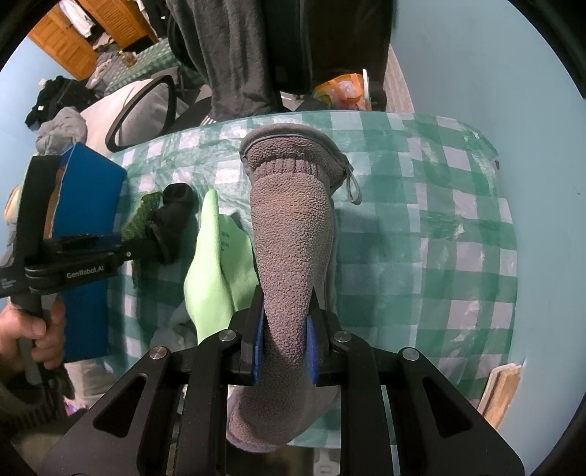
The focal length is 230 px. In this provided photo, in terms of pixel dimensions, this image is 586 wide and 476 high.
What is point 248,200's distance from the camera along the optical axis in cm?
24.1

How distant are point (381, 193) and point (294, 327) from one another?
6.82 inches

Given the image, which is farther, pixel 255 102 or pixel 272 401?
pixel 255 102

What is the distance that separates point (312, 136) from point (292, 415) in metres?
0.15

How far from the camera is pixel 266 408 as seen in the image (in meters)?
0.08

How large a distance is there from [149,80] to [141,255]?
4.276 ft

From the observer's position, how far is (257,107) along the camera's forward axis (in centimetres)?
49.4

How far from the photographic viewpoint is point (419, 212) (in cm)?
19.8

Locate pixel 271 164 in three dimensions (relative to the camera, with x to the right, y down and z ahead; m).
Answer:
(-0.007, -0.041, 0.122)

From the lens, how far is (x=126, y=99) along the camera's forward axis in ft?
2.64

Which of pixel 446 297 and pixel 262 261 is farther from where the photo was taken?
pixel 446 297

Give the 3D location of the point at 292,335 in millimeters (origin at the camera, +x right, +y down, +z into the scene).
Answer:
(4, 42, 92)

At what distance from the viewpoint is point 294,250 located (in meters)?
0.11

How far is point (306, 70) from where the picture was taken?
33.5 cm

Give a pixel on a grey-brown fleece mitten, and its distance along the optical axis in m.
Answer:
(293, 238), 0.108 m

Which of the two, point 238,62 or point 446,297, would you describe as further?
point 238,62

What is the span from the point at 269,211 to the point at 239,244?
0.11m

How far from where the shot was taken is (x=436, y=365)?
162 millimetres
